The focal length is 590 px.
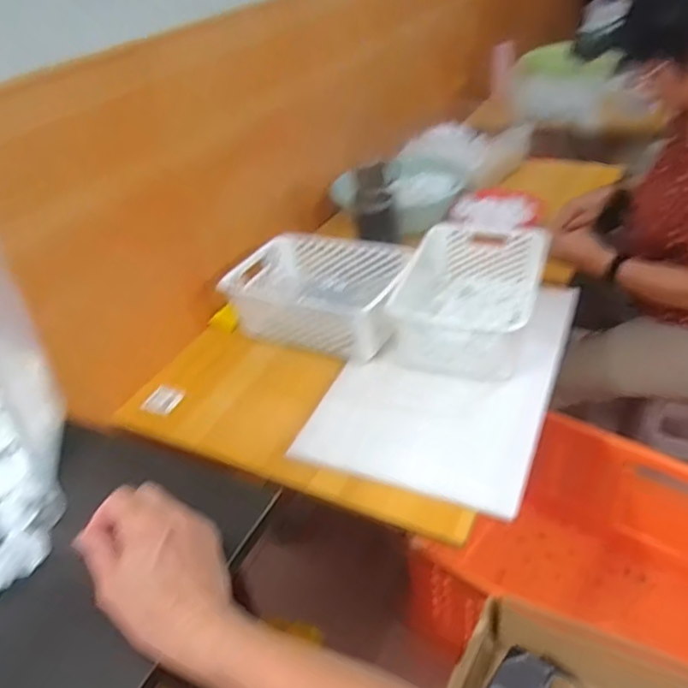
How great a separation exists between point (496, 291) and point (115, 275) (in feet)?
2.110

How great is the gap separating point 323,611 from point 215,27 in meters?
0.972

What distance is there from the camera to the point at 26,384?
1.720ft

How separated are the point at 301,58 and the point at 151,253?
0.528 metres

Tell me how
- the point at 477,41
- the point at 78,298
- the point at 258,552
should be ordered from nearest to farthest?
1. the point at 78,298
2. the point at 258,552
3. the point at 477,41

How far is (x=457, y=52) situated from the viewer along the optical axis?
2483mm

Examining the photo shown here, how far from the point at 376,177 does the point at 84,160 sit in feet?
1.761

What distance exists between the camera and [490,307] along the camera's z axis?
1.029 metres

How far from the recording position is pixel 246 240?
125.4 centimetres

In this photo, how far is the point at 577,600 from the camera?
1.164 m

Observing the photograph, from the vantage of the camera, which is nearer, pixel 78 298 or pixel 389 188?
pixel 78 298

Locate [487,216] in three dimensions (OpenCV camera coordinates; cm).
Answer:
(31.3, -27.8, 129.7)

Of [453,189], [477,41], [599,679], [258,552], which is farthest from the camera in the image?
[477,41]

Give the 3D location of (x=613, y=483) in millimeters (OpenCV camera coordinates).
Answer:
(519, 267, 1140)

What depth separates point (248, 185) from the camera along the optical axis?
3.957 feet

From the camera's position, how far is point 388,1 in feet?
4.511

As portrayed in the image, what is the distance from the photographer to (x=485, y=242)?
3.558 feet

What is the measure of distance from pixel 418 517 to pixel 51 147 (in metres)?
0.637

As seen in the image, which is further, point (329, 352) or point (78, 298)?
point (329, 352)

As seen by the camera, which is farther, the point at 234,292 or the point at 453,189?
the point at 453,189

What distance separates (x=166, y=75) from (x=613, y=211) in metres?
0.870

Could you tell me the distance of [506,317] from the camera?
1008 mm

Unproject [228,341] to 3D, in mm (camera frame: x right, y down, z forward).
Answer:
(-206, -4, 1060)
